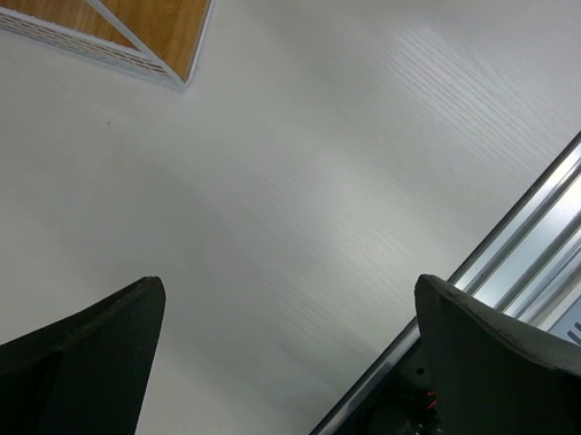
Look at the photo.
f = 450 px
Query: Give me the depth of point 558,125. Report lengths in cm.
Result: Approx. 37.1 centimetres
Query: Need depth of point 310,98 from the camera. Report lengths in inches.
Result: Approx. 14.5 inches
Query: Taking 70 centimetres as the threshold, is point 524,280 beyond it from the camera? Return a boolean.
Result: False
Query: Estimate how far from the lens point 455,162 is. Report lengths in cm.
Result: Approx. 37.2 centimetres
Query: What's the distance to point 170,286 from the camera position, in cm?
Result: Approx. 37.8 centimetres
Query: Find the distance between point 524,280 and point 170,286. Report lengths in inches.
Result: Approx. 11.8 inches
